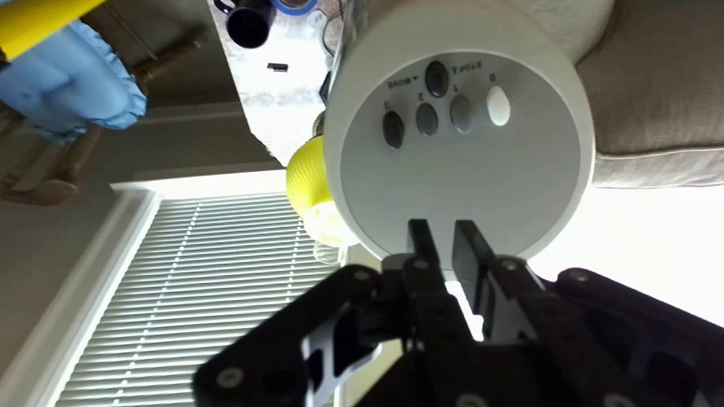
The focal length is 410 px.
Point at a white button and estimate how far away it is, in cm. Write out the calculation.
Location: (499, 103)
Opposite edges: (498, 86), (498, 126)
Size in the image = 126 - 86 = 40 px
Real size ≈ 1.9 cm
Depth = focal length * real size / size in the image = 410 * 1.9 / 40 = 19.5 cm
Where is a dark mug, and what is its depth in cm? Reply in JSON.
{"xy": [250, 17], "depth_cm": 80.1}
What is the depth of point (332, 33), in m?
0.896
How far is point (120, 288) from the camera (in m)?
1.029
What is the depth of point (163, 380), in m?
0.858
